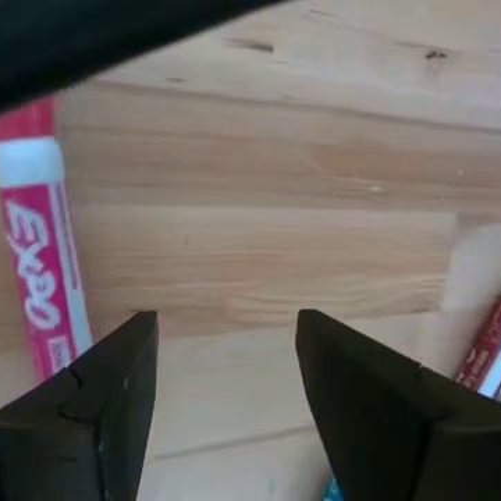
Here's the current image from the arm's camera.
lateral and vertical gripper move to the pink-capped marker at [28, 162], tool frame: 0.05 metres to the left, 0.04 metres up.
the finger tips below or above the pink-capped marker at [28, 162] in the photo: Below.
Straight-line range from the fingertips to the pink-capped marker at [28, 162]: 0.07 metres.
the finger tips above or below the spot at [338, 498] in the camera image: Above.
